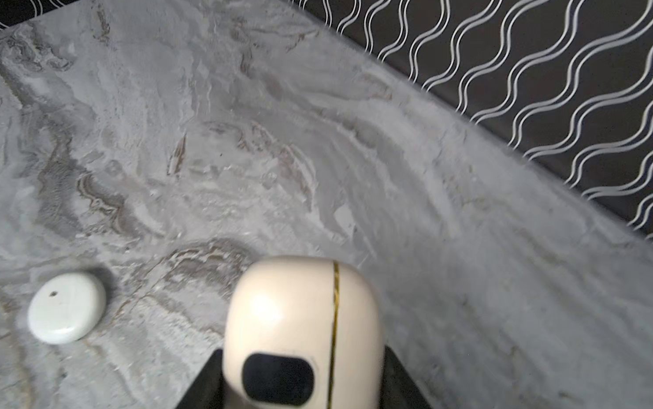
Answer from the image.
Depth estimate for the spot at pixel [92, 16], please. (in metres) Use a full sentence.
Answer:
The z-distance from the camera to the spot at pixel [92, 16] is 0.365 m.
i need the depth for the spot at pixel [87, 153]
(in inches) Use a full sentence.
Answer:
The estimated depth of the spot at pixel [87, 153] from the camera is 11.1 in.
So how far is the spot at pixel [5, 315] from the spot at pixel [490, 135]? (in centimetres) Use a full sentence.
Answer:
The straight-line distance between the spot at pixel [5, 315] and the spot at pixel [490, 135] is 54.2 cm.
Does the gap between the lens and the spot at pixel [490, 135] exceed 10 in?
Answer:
yes
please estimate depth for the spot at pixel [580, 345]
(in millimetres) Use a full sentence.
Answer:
From the lens, the spot at pixel [580, 345] is about 302 mm away.
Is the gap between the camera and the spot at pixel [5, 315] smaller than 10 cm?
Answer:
no
